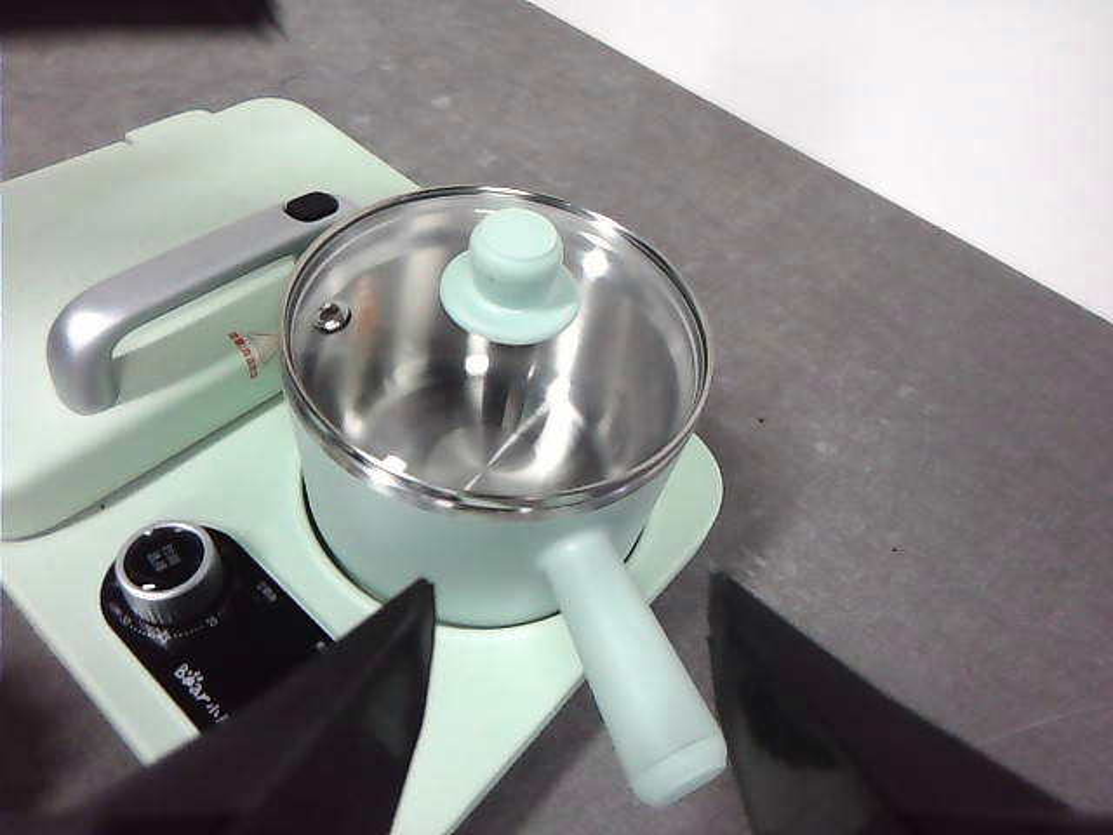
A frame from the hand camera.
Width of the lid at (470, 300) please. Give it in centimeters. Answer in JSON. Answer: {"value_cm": 15.4}
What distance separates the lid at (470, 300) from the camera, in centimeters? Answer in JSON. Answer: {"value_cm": 26.8}
